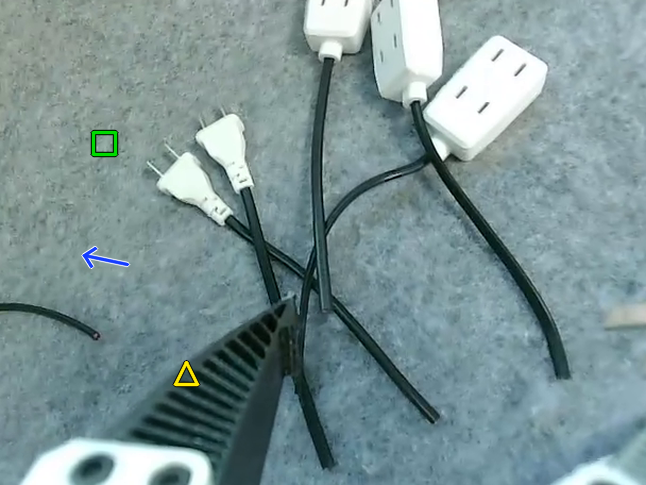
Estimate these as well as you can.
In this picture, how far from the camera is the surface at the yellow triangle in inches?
About 3.9 inches from the camera.

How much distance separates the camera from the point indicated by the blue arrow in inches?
Around 8.3 inches.

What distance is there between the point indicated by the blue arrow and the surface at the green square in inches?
About 2.1 inches apart.

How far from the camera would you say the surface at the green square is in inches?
The depth is 8.6 inches.

